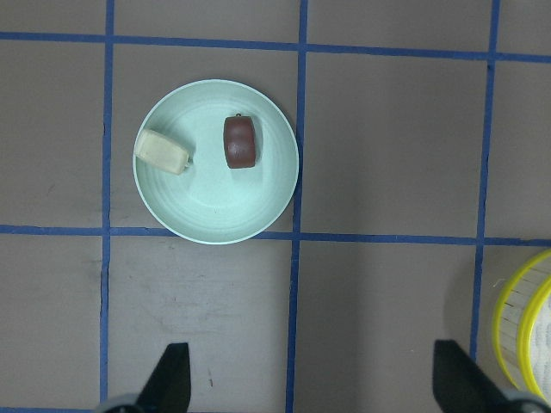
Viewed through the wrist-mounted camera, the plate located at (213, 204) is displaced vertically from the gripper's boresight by 2.5 cm up.
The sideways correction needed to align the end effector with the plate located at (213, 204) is 9.6 cm left.
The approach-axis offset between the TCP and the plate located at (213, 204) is 35.4 cm.
